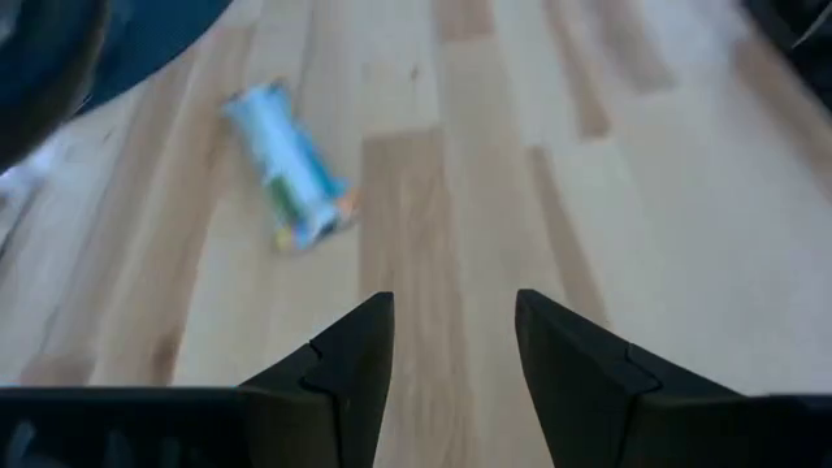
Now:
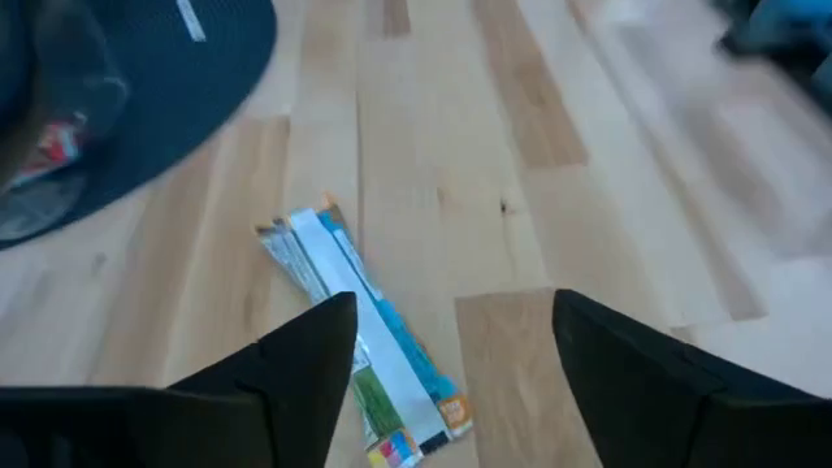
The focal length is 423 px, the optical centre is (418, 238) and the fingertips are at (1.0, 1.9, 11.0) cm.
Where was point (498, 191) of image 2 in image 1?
[413, 62]
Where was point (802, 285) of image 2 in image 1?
[656, 112]
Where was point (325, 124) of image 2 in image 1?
[284, 24]
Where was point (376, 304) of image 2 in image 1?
[297, 136]
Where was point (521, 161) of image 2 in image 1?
[437, 37]
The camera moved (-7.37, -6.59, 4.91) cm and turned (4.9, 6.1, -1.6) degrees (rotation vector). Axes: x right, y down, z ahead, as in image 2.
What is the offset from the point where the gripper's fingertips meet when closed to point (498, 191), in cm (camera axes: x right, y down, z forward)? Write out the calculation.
Match in image 1: (413, 62)
Lens distortion: small
Corrected for the turn = (413, 62) rotated by (-4.9, -6.1, 1.6) degrees = (373, 101)
Shift in x = 373 - 498 = -125 px
Pixels from centre = 373 - 418 = -45 px
Depth = (focal length * move right - pixels from centre * move ahead) / shift = (423 * (-7.37) - (-45) * 4.91) / (-125) = (-3117.51 - (-220.95)) / (-125) = -2896.56 / (-125) = 23.2 cm
Right of the camera = (x - centre x) * depth / focal length = (498 - 418) * 23.2 / 423 = 4.4 cm
Down from the camera = (y - centre y) * depth / focal length = (191 - 238) * 23.2 / 423 = -2.6 cm
From the fingertips = (right, down, depth) - fingertips = (4.4, -2.6, 23.2) - (1.0, 1.9, 11.0) = (3.4, -4.5, 12.2) cm
Between the fingers? no
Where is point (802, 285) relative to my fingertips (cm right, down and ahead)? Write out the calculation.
Match in image 1: (656, 112)
Lens distortion: small
Corrected for the turn = (656, 112) rotated by (-4.9, -6.1, 1.6) degrees = (598, 161)
Shift in x = 598 - 802 = -204 px
Pixels from centre = 598 - 418 = 180 px
Depth = (focal length * move right - pixels from centre * move ahead) / shift = (423 * (-7.37) - 180 * 4.91) / (-204) = (-3117.51 - 883.8) / (-204) = -4001.31 / (-204) = 19.6 cm
Right of the camera ≈ 18.1 cm
Down from the camera ≈ 2.2 cm
From the fingertips = (right, down, depth) - fingertips = (18.1, 2.2, 19.6) - (1.0, 1.9, 11.0) = (17.1, 0.3, 8.6) cm
Between the fingers? no
